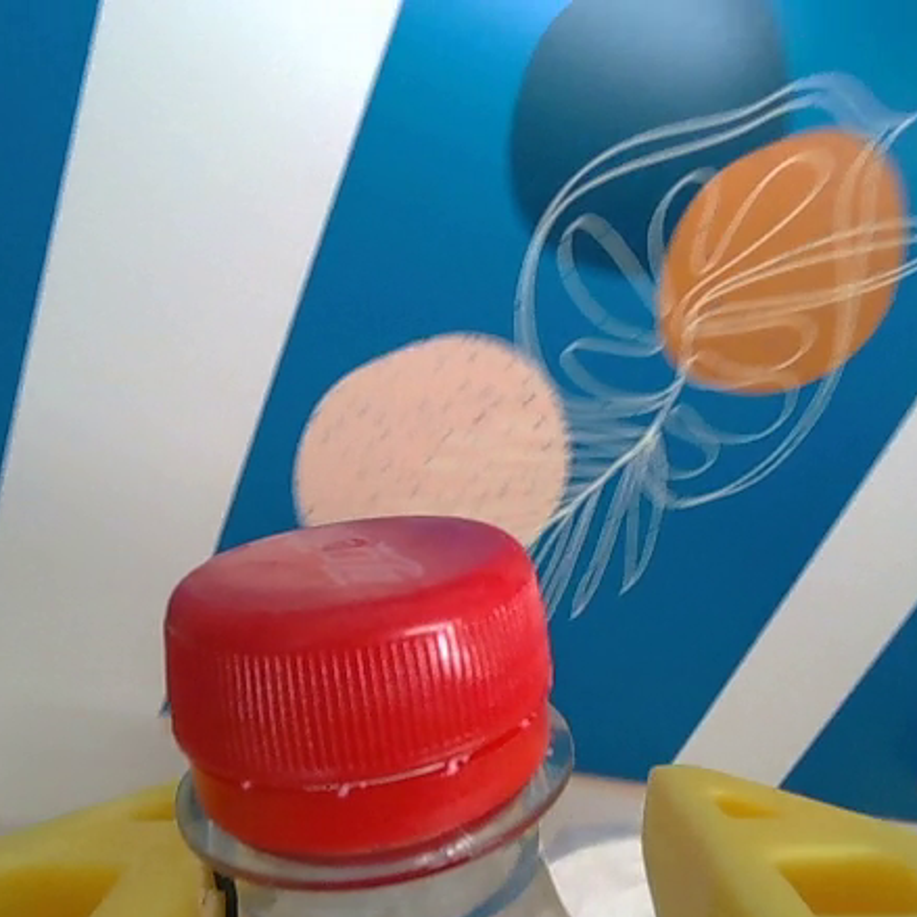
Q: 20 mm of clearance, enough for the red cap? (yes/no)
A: no
